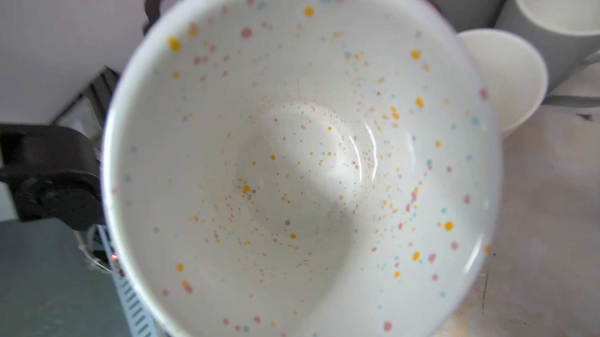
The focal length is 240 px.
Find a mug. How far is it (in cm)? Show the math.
Position in the image: (510, 62)
Endpoints: (493, 29), (530, 116)
Size in pixels = sqrt((530 - 493)^2 + (116 - 29)^2) = 95 px
True size ≈ 6.8 cm
Distance = focal length * true size / size in pixels = 240 * 6.8 / 95 = 17.2 cm
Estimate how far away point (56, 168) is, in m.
0.219
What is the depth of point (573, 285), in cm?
20.4
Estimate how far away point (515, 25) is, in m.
0.180
